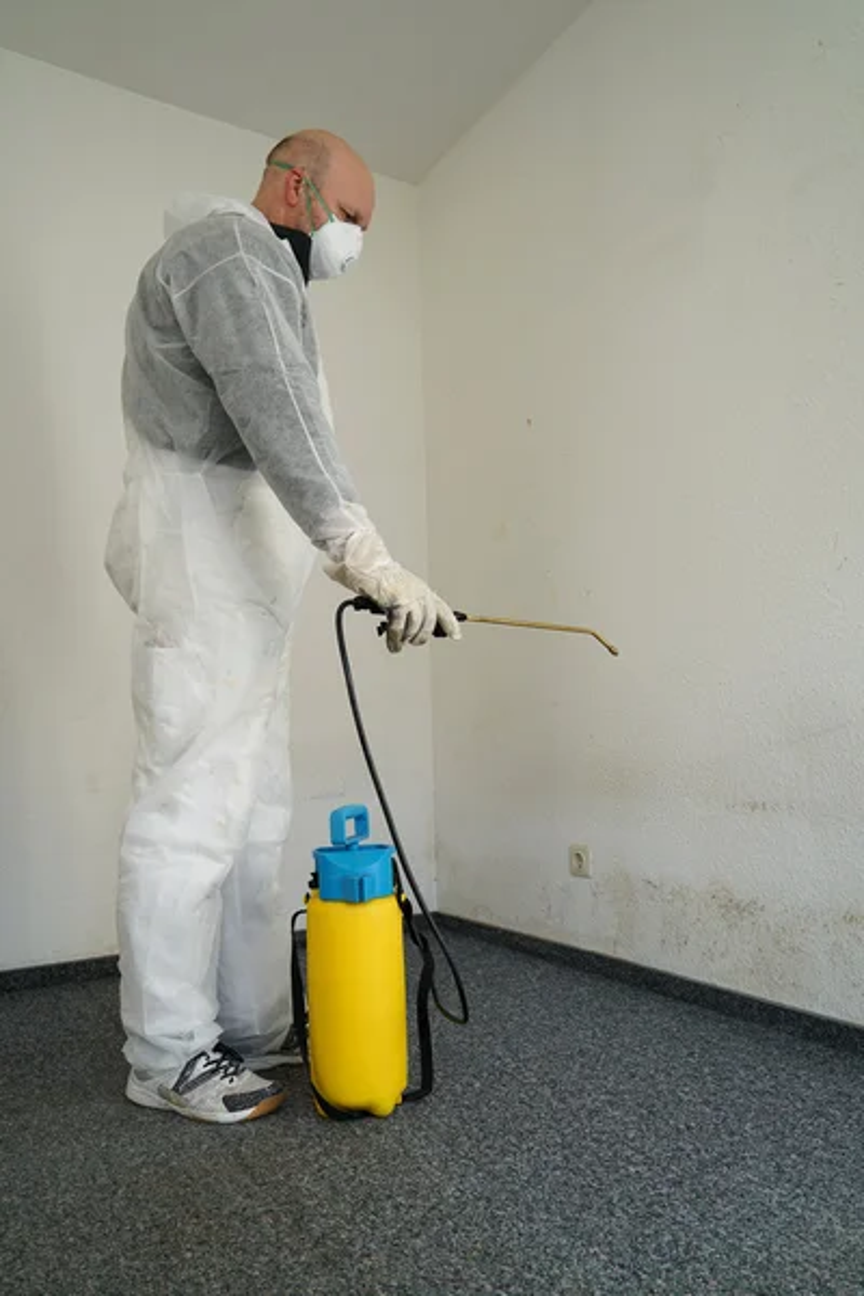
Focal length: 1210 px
With the gripper opened to 0.3 m, will the sneaker seen at (208, 1089) fit between the fingers? (Y/N) -> Y
Give me the width of the blue tank cap, please. -> around 0.13 m
What's the end-to-end length of the white latex glove? -> around 0.25 m
What's the overall length of the pressure sprayer? -> around 0.86 m
